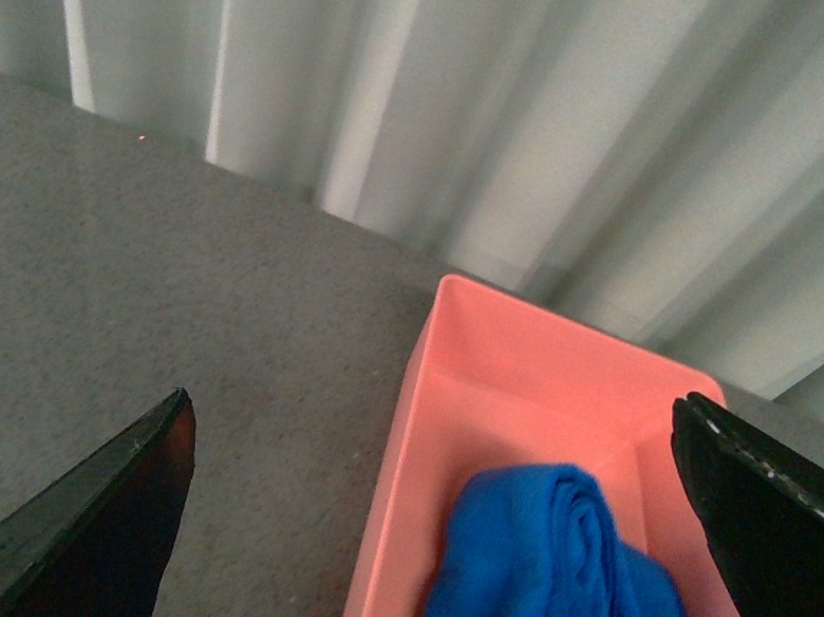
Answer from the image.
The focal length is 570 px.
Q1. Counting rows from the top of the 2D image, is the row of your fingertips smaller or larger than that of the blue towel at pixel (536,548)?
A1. smaller

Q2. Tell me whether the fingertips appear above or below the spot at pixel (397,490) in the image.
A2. above

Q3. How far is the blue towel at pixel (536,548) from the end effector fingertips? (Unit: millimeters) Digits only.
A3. 275

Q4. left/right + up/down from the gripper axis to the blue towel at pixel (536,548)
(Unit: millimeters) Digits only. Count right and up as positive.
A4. (83, -228)

